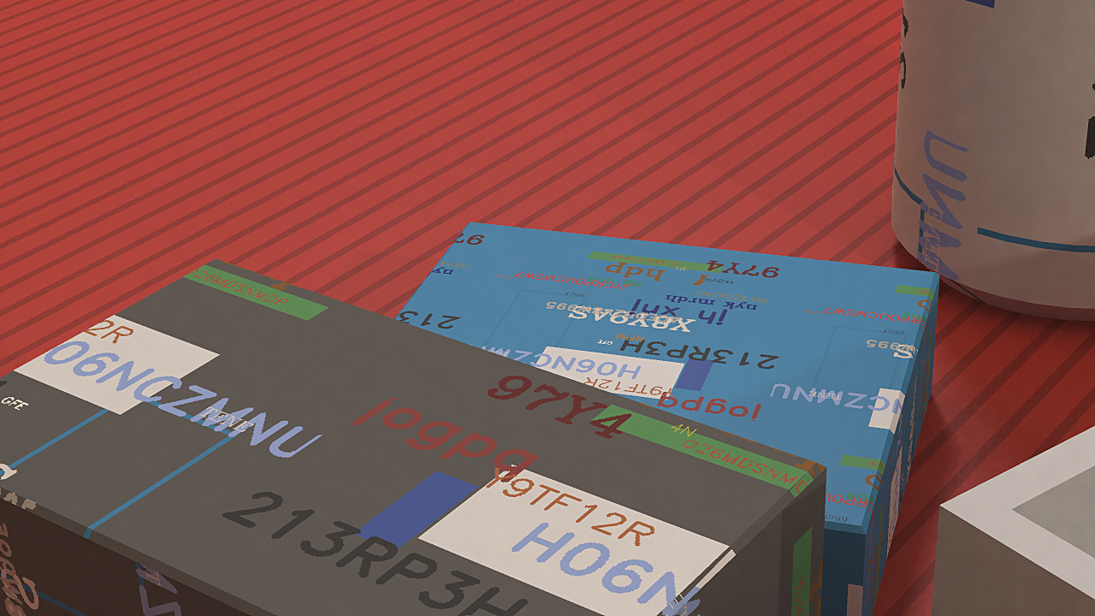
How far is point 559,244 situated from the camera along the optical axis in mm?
351

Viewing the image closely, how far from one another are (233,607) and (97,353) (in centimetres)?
5.8

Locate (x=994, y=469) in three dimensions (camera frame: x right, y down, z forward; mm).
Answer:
(76, 27, 327)

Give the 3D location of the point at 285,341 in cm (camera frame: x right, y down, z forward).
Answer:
(-3.3, 0.4, 24.5)

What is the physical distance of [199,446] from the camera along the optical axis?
0.224 m

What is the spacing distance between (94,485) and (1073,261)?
0.678 feet

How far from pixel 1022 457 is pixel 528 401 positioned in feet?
0.429

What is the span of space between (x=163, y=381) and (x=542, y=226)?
7.27 inches

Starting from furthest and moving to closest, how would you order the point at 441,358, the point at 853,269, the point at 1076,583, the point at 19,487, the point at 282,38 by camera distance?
the point at 282,38
the point at 853,269
the point at 441,358
the point at 19,487
the point at 1076,583

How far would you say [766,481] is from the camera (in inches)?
8.41

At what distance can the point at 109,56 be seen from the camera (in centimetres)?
51.4

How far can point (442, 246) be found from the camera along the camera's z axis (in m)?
0.407

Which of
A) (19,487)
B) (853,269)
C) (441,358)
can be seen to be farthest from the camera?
(853,269)

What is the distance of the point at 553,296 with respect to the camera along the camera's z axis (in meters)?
0.334

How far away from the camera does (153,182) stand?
1.448 feet

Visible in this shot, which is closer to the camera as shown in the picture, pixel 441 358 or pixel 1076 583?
pixel 1076 583

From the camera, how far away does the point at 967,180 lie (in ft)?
1.188

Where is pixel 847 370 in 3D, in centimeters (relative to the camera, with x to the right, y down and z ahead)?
(4.8, 1.0, 30.8)

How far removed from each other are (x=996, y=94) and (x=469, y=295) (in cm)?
10.3

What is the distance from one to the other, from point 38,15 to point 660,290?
10.92 inches

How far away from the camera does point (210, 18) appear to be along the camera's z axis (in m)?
0.536

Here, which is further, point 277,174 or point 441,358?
point 277,174
